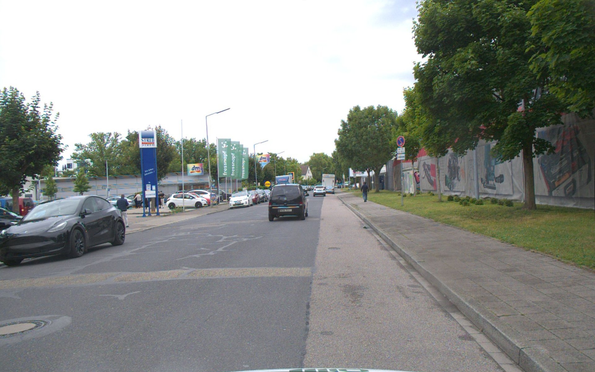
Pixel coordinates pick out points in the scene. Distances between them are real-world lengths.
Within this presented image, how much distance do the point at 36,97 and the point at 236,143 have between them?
110ft

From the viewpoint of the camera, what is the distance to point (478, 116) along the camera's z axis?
1587 centimetres

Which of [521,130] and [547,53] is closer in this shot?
[547,53]

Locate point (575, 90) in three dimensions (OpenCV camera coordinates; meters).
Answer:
(4.85, -1.58, 8.89)

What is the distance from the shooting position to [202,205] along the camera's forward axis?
48.6 metres

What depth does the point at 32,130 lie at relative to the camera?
2404 cm

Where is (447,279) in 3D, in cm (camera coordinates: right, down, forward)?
(216, 138, 747)

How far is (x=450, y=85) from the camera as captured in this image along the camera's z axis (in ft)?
52.5

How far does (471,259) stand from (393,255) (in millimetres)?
2395

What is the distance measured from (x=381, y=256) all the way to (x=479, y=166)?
2034 cm

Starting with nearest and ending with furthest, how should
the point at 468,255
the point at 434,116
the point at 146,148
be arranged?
the point at 468,255 < the point at 434,116 < the point at 146,148

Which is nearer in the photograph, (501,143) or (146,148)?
(501,143)

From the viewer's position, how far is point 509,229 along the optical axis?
12255mm

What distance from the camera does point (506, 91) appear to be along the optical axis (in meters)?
14.7

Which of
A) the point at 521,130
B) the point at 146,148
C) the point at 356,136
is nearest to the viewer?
the point at 521,130

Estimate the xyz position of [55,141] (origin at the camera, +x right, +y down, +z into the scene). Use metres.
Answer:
(-11.67, -1.87, 23.67)

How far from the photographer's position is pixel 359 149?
58.7m

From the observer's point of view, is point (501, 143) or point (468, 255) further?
point (501, 143)

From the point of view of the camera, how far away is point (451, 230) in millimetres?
13960

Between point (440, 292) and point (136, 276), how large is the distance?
5277 millimetres

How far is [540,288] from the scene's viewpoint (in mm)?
6490

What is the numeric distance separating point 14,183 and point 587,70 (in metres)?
23.7

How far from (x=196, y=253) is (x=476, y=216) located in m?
9.99
